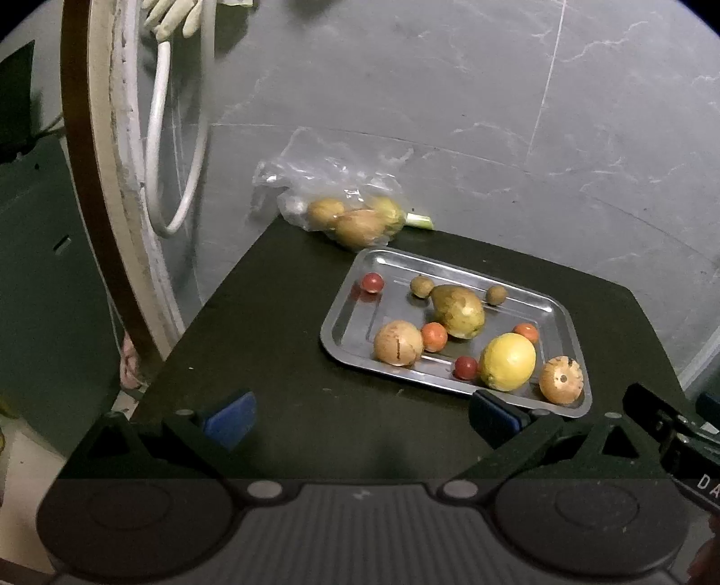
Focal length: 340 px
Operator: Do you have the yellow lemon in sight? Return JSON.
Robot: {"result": true}
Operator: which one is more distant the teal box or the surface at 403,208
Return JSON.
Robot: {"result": null}
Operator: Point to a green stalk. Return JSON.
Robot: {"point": [418, 221]}
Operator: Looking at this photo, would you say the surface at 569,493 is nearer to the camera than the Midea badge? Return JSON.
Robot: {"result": null}
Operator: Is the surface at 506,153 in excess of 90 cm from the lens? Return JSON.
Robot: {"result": false}
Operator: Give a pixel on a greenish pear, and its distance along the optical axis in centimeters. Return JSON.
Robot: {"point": [458, 310], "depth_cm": 34.6}
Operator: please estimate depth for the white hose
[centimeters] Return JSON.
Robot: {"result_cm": 32.1}
